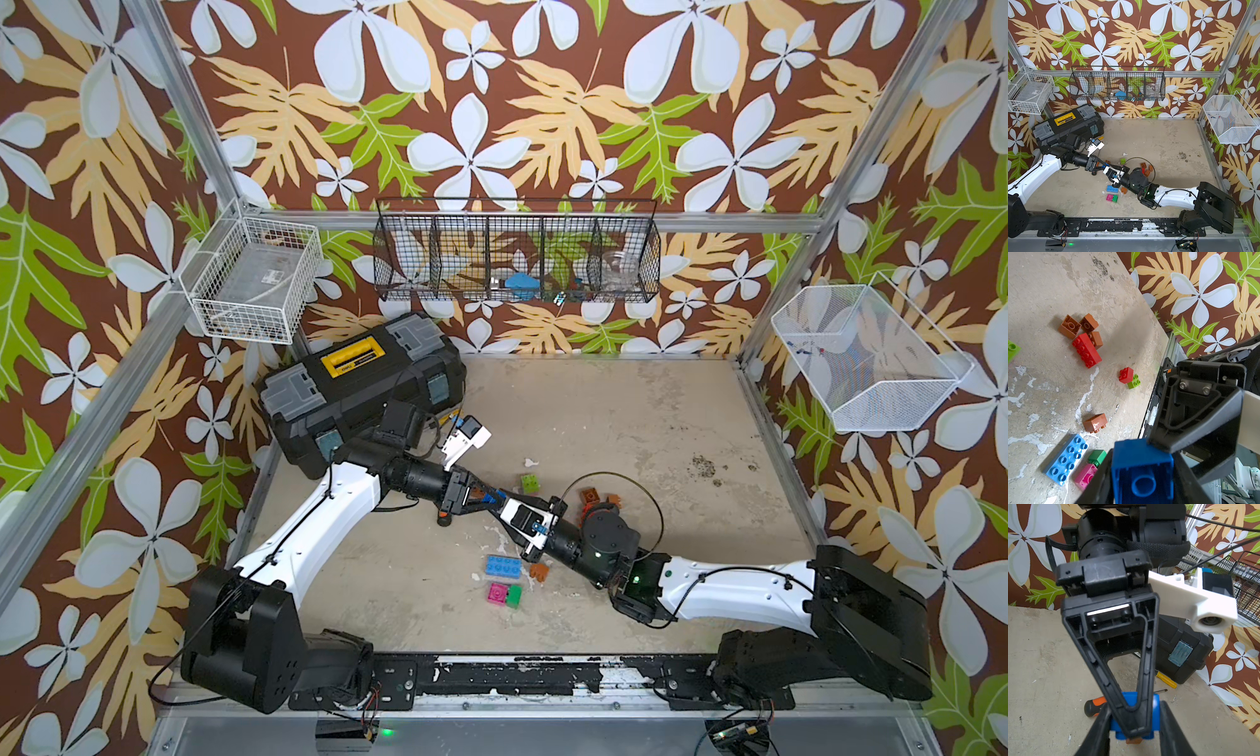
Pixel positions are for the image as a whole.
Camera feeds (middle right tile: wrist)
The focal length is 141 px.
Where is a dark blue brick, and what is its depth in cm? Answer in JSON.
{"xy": [1143, 470], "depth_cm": 7.5}
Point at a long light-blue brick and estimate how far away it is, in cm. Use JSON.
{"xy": [1066, 459], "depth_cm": 21.8}
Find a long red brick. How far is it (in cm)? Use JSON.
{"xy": [1087, 354], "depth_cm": 29.3}
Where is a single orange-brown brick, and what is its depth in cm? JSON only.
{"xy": [1095, 423], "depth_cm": 26.2}
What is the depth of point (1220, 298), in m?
0.590
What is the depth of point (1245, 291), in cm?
55.1
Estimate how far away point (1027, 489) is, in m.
0.194
